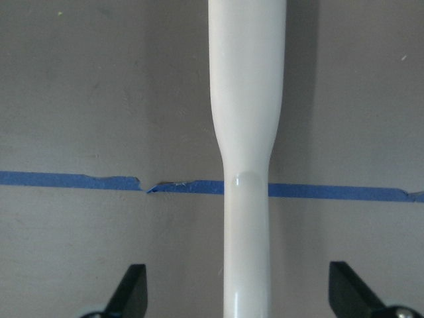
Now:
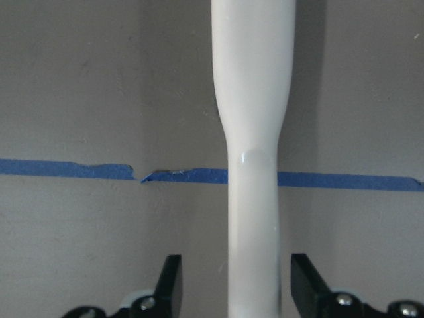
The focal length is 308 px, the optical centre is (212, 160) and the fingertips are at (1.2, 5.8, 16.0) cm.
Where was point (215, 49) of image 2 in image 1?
[213, 78]
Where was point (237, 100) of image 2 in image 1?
[232, 125]
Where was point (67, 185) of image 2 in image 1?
[79, 196]
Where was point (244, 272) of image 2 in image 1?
[239, 281]
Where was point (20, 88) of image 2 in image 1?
[37, 108]
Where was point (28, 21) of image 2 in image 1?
[44, 47]
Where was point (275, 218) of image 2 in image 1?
[266, 233]
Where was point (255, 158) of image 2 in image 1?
[248, 178]
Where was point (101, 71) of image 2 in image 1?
[110, 92]
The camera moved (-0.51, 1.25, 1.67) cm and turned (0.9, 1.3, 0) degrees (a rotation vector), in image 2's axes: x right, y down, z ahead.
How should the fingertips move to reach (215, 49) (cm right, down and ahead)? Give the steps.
Same point in image 1: (213, 78)
Lens distortion: small
With the camera's turn undone = (213, 78) rotated by (-0.9, -1.3, 0) degrees = (206, 83)
Parallax in y = 83 - 49 = 34 px
Pixels from centre = 83 - 160 = -77 px
Depth = (focal length · move down - pixels from centre · move ahead) / parallax = (308 · 1.25 - (-77) · 1.67) / 34 = (385 - (-128.59)) / 34 = 513.59 / 34 = 15.1 cm
Right of the camera = (x - centre x) · depth / focal length = (215 - 212) · 15.1 / 308 = 0.1 cm
Down from the camera = (y - centre y) · depth / focal length = (49 - 160) · 15.1 / 308 = -5.4 cm
Offset = (right, down, depth) - fingertips = (0.1, -5.4, 15.1) - (1.2, 5.8, 16.0) = (-1.1, -11.2, -0.9) cm
Would closing now pinch that exact spot? no
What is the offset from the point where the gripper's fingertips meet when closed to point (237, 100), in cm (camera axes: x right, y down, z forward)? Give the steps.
Same point in image 1: (232, 125)
Lens distortion: small
With the camera's turn undone = (232, 125) rotated by (-0.9, -1.3, 0) degrees = (225, 130)
Parallax in y = 130 - 100 = 30 px
Pixels from centre = 130 - 160 = -30 px
Depth = (focal length · move down - pixels from centre · move ahead) / parallax = (308 · 1.25 - (-30) · 1.67) / 30 = (385 - (-50.1)) / 30 = 435.1 / 30 = 14.5 cm
Right of the camera = (x - centre x) · depth / focal length = (237 - 212) · 14.5 / 308 = 1.2 cm
Down from the camera = (y - centre y) · depth / focal length = (100 - 160) · 14.5 / 308 = -2.8 cm
Offset = (right, down, depth) - fingertips = (1.2, -2.8, 14.5) - (1.2, 5.8, 16.0) = (0.0, -8.6, -1.5) cm
Would closing now pinch that exact spot? no
